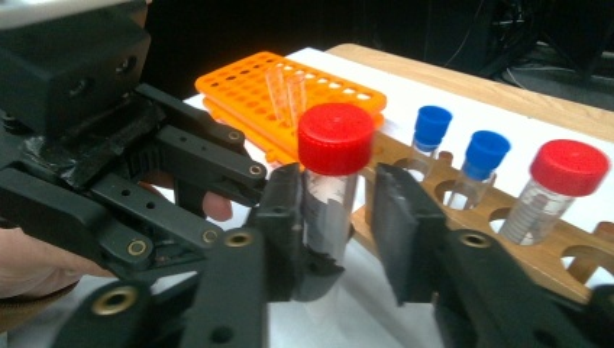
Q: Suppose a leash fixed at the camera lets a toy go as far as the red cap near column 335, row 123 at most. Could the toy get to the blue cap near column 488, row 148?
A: no
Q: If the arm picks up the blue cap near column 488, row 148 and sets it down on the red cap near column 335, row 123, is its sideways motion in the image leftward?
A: yes
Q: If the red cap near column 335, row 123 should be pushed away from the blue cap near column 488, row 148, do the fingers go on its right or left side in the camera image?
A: right
